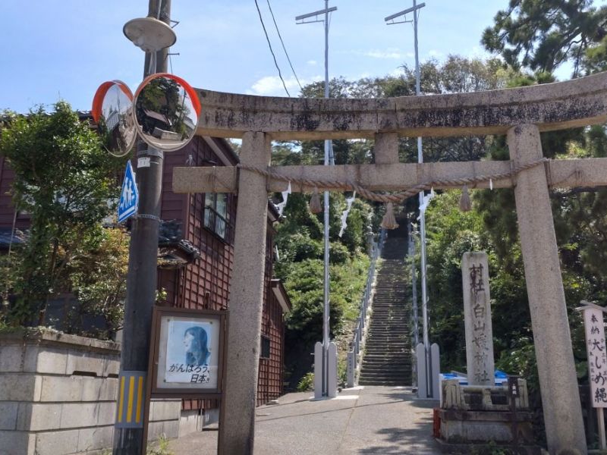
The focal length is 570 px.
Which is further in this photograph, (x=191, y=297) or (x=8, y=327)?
(x=191, y=297)

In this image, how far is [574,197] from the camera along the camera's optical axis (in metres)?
14.2

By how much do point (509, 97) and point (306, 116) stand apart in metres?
3.15

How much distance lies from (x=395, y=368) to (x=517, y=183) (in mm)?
14931

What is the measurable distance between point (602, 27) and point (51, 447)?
624 inches

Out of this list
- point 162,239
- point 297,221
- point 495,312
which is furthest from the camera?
point 297,221

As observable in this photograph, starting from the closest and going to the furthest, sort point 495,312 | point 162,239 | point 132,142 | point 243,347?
1. point 132,142
2. point 243,347
3. point 162,239
4. point 495,312

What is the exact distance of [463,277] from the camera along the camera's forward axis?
12562mm

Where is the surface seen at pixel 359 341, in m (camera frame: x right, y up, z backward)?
(2.29, -4.69, -23.22)

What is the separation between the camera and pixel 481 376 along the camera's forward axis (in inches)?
449

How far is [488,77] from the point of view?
1521 inches

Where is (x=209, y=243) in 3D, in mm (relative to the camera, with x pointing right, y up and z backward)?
(-2526, -437, -15210)

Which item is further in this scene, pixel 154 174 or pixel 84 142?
pixel 84 142

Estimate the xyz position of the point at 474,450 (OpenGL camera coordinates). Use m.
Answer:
(2.61, -3.39, -8.57)

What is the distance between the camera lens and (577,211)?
13.9 m

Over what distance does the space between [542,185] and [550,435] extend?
3.57 meters

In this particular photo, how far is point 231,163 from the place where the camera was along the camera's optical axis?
1782cm

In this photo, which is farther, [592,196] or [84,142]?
[592,196]

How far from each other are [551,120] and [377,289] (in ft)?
76.1

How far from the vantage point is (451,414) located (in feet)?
30.2

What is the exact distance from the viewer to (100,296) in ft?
29.6

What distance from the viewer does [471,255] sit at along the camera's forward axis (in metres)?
12.6

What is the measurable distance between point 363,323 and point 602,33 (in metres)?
14.7
